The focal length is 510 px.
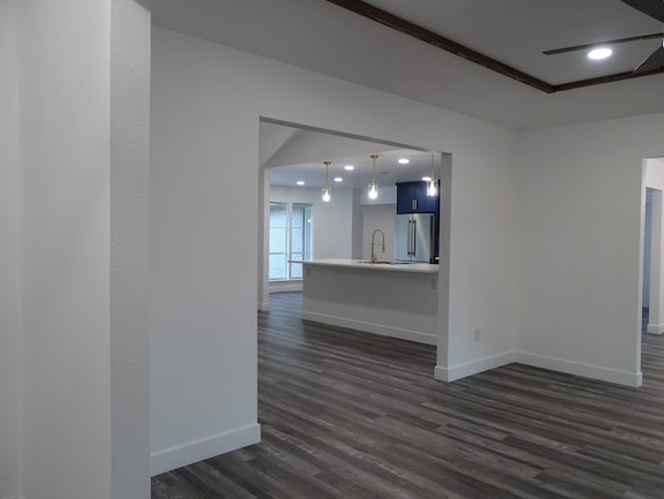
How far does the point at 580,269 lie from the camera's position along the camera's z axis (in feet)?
16.8

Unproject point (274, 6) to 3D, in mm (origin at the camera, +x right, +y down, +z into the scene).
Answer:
(-301, -1269, 2634)

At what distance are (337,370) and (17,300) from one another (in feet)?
10.6

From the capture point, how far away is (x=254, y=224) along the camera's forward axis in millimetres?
3231

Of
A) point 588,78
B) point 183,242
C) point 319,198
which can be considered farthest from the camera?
point 319,198

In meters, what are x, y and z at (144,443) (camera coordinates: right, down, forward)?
(-0.64, 0.66, 1.72)

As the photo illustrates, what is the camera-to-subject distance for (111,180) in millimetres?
1609

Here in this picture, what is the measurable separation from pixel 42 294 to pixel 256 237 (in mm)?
1288

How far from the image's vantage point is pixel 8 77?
248 cm

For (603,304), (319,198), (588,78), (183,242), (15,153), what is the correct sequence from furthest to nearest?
(319,198)
(603,304)
(588,78)
(183,242)
(15,153)

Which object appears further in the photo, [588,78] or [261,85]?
[588,78]

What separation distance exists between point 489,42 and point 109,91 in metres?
2.50

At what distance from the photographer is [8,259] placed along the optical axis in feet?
8.17

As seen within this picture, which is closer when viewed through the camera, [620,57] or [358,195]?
[620,57]

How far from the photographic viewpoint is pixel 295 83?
347cm

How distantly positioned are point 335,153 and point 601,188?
3.57m

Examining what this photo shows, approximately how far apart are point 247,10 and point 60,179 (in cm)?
134

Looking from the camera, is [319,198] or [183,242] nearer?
[183,242]

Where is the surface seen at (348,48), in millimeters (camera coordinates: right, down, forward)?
(101, -1267, 3196)

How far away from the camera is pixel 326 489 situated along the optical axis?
278 cm

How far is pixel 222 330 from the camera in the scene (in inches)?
124

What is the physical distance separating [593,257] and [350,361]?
2681 millimetres

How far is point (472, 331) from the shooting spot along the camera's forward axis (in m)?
5.05
